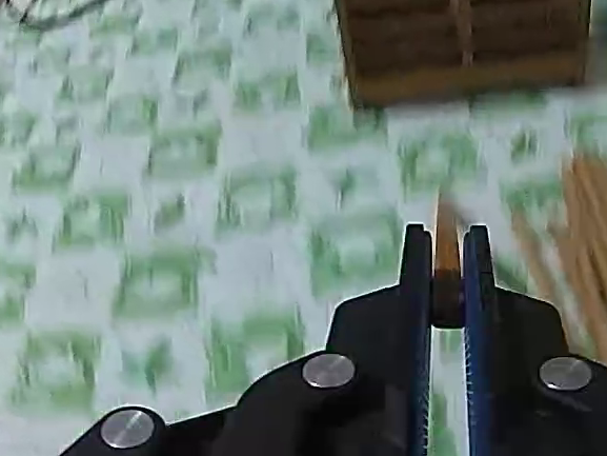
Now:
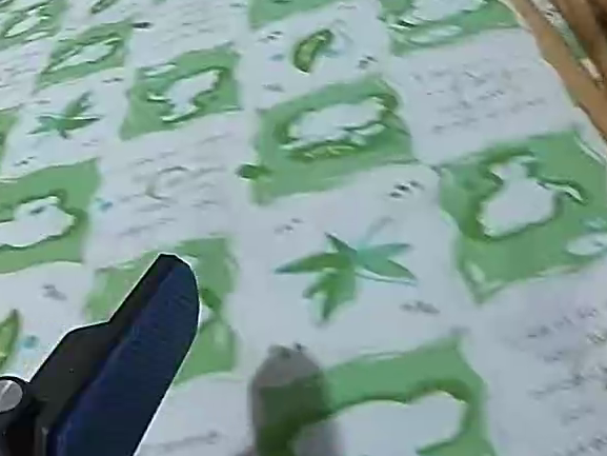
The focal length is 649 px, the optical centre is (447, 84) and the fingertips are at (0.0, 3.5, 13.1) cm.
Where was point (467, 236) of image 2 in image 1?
out of view
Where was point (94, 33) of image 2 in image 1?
[160, 257]
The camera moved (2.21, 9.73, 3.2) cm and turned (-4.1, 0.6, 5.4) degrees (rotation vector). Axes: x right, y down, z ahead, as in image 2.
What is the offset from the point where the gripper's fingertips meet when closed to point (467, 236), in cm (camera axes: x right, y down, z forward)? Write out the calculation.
Same point in image 1: out of view, so can't triangulate
Depth by eye: about 14.8 cm
Right of the camera = (x - centre x) * depth / focal length = (467 - 447) * 14.8 / 649 = 0.5 cm
Down from the camera = (y - centre y) * depth / focal length = (236 - 84) * 14.8 / 649 = 3.5 cm
From the fingertips = (right, down, depth) - fingertips = (0.5, 3.5, 14.8) - (0.0, 3.5, 13.1) = (0.5, 0.0, 1.7) cm
Would closing now pinch that exact spot? no
